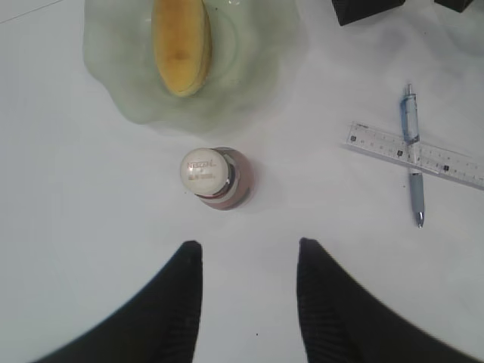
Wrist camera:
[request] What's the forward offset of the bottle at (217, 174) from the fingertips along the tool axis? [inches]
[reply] 5.1 inches
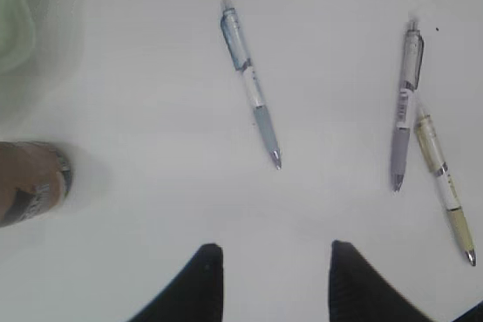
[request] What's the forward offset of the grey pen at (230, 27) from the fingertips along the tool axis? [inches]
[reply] 10.4 inches
